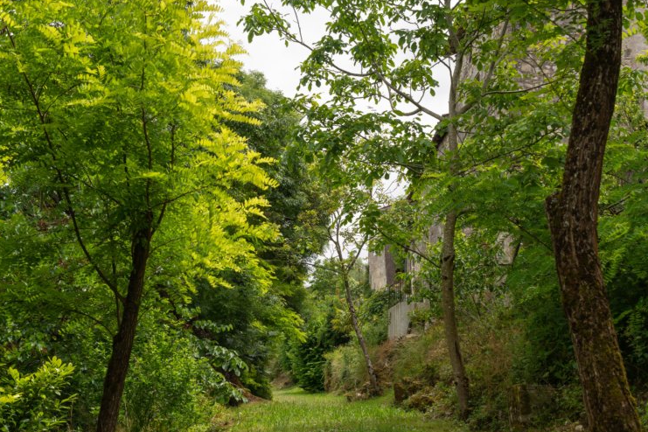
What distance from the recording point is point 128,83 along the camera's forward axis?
3.86m

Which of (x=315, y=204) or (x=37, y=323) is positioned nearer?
(x=37, y=323)

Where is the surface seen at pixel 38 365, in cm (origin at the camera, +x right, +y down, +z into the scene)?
(-376, 196, 722)

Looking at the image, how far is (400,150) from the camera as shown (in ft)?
27.7

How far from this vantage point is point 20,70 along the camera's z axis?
3454 mm

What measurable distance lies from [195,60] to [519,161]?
18.1 ft

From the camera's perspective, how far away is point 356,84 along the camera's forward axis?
9.67m

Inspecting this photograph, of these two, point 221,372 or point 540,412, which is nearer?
point 540,412

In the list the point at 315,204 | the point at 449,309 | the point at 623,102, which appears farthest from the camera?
the point at 315,204

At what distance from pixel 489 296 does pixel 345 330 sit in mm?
8964

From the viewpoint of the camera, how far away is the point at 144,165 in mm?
4141

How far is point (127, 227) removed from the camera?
4.39 m

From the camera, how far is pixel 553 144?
8.06 metres

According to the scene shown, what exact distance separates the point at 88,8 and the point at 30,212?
515cm

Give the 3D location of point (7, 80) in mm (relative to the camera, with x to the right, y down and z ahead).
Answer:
(-2109, -902, 3649)

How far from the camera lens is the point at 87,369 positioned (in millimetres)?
6812

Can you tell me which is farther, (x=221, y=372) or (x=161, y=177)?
(x=221, y=372)

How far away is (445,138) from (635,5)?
1073 centimetres

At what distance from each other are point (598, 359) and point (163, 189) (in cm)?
336

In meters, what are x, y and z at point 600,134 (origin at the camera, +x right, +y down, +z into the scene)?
(1.98, -0.59, 3.77)

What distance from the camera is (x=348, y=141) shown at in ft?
29.3

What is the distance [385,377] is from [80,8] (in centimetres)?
1597

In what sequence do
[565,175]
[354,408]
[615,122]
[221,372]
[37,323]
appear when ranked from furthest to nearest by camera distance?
[221,372]
[354,408]
[615,122]
[37,323]
[565,175]
